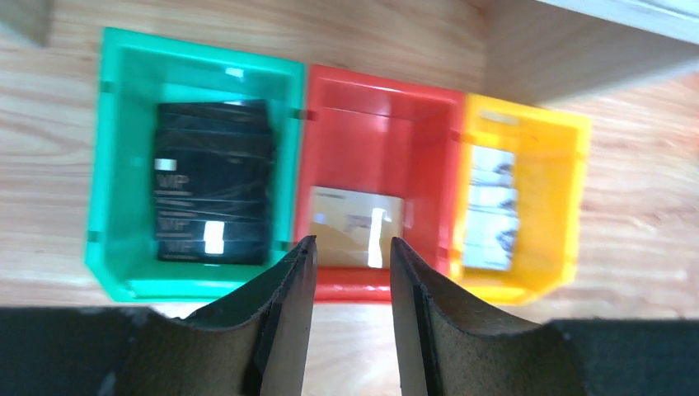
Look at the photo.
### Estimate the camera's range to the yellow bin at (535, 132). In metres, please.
About 0.319 metres.

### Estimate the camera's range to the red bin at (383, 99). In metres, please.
About 0.275 metres.

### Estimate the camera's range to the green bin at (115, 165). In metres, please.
About 0.217 metres.

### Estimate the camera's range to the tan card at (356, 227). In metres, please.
About 0.325 metres.

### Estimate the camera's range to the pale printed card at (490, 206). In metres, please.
About 0.350 metres.

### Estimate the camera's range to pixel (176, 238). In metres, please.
About 0.283 metres.

